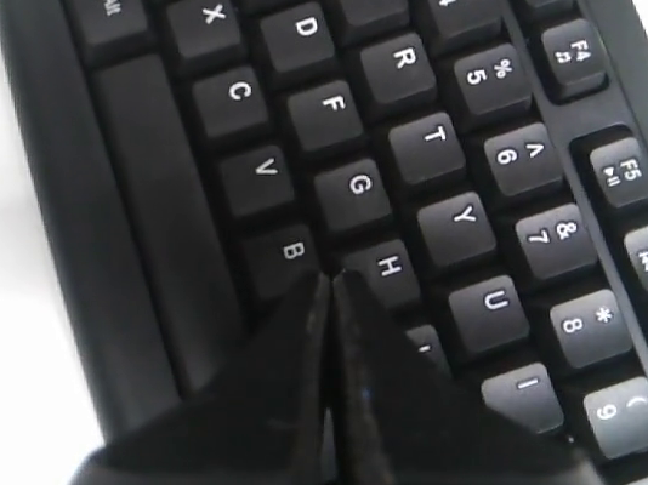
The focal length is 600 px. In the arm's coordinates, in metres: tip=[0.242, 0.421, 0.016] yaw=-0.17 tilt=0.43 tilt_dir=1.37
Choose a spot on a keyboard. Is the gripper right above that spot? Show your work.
Keyboard: pixel (419, 101)
Where the gripper would land: (329, 339)
Gap right in the picture: about 0.019 m
Gap up in the picture: about 0.052 m
Picture right, in the arm's axes = (cos(yaw), sin(yaw)) = (cos(-0.17), sin(-0.17)) = (0.986, -0.169)
Picture up, in the arm's axes = (-sin(yaw), cos(yaw)) = (0.169, 0.986)
Move = gap right * picture right + gap up * picture up = 0.019 * (0.986, -0.169) + 0.052 * (0.169, 0.986) = (0.028, 0.048) m
New position = tip + move = (0.242, 0.421) + (0.028, 0.048) = (0.270, 0.469) m
Length of the move = sqrt(0.028^2 + 0.048^2) = 0.056 m
Lined up (within 0.02 m)? 0.056 >= 0.02, so no
